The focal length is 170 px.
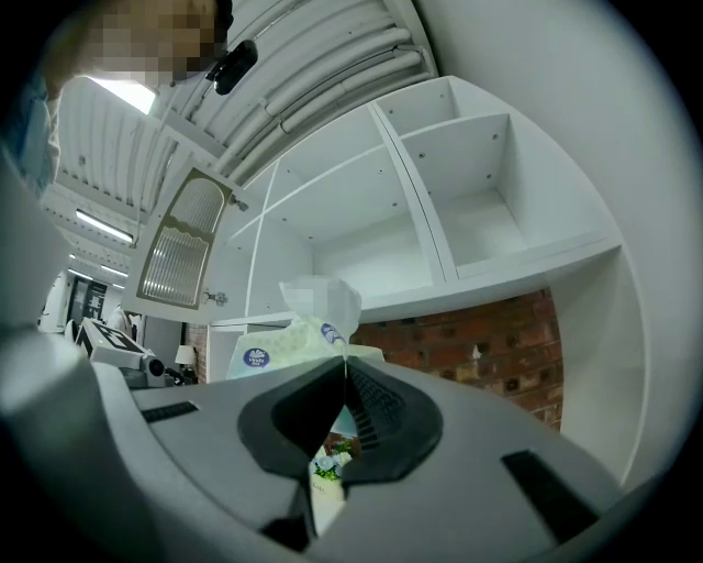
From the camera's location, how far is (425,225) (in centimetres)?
20.9

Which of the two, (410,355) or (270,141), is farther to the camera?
(270,141)

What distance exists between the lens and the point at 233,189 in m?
0.635

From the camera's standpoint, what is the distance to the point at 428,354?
41.5cm

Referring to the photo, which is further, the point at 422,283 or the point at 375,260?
the point at 375,260

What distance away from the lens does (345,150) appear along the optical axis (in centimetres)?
56.0

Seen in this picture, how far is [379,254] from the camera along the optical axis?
50.9cm

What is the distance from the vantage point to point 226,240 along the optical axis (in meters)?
0.583

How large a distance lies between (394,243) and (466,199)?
0.258 m

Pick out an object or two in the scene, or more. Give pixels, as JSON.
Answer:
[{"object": "tissue pack", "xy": [289, 335]}]

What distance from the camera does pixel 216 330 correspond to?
433mm

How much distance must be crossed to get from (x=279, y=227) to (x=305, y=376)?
521mm

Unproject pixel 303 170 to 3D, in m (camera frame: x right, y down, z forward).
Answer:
(-0.203, -0.458, 0.631)

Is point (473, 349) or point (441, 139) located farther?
point (473, 349)

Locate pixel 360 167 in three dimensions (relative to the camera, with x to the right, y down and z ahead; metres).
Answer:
(0.023, -0.252, 0.342)

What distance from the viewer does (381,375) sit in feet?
0.268

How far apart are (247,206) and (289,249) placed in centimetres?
42.5

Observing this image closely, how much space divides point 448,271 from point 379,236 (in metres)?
0.364
